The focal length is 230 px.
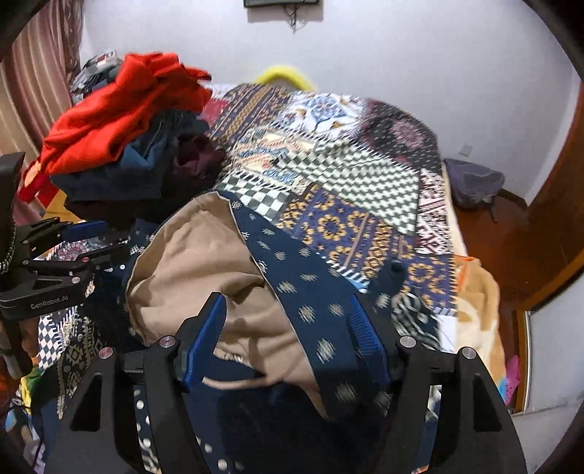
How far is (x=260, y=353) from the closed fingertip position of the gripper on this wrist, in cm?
7.4

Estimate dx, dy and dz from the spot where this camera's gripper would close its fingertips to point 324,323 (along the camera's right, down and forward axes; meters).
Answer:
(0.023, 0.014, 0.000)

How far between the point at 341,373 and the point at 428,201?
424 millimetres

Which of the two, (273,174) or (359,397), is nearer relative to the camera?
(359,397)

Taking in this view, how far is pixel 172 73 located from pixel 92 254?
0.230 meters

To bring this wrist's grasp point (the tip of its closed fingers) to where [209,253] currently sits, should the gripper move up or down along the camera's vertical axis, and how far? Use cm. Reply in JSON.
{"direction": "up", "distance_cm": 2.4}

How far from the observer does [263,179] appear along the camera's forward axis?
0.346 metres

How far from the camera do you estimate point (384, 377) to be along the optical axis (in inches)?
2.42

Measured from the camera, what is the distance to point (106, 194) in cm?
24.8

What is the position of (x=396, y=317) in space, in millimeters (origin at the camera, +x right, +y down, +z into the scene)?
(106, 72, 188)

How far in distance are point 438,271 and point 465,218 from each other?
3.774 feet

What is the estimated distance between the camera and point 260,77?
1083 mm

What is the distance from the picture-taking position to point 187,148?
0.293 m

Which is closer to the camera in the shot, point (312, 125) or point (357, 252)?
point (357, 252)

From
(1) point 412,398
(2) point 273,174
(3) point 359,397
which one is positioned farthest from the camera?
(2) point 273,174

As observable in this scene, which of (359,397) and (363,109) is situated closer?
(359,397)

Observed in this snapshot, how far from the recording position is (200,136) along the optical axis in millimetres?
324

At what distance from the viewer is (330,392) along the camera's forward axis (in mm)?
102

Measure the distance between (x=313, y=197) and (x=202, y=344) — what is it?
0.947ft

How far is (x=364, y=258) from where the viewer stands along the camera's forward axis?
0.304 meters

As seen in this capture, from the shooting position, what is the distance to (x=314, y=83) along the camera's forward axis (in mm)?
1074

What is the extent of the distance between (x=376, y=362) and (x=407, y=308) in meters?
0.146

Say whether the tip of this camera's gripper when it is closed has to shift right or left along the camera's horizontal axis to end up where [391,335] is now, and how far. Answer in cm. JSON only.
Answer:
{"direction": "right", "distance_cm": 4.0}

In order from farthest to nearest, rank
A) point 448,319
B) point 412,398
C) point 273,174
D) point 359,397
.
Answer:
1. point 273,174
2. point 448,319
3. point 359,397
4. point 412,398

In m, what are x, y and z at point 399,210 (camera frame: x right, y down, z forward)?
(0.213, -0.058, 0.380)

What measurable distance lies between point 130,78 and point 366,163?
0.443 m

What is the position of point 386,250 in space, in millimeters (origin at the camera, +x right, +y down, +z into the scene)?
(152, 13, 314)
